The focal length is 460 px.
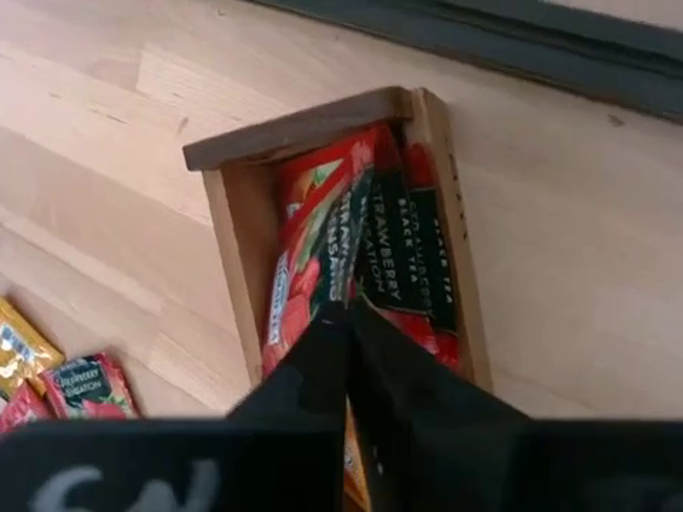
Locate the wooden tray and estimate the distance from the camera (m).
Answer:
[225,214], 0.157 m

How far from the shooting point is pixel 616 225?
0.16m

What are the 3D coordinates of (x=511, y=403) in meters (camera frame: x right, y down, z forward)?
(0.066, 0.058, 0.187)

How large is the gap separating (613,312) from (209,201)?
14.6 cm

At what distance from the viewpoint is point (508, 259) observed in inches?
6.98

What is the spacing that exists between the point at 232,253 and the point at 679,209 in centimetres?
14.6

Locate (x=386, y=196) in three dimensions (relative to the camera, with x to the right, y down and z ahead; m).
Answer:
(0.012, -0.017, 0.134)

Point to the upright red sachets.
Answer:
[319,229]

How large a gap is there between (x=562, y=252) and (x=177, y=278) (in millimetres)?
173

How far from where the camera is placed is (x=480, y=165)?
0.17 m

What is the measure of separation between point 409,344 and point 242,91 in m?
0.15

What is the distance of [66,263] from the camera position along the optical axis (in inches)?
10.12

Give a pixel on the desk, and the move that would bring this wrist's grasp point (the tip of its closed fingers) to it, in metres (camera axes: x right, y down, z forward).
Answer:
[29,128], offset (-0.179, -0.091, 0.137)

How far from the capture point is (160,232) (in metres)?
0.23

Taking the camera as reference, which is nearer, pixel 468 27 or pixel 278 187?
pixel 468 27

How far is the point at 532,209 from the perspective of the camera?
0.17m

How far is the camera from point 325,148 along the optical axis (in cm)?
15.1

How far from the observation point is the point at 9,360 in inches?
11.23

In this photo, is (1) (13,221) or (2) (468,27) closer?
(2) (468,27)

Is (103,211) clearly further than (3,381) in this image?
No

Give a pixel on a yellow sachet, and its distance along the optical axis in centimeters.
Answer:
[13,349], 28.1 centimeters
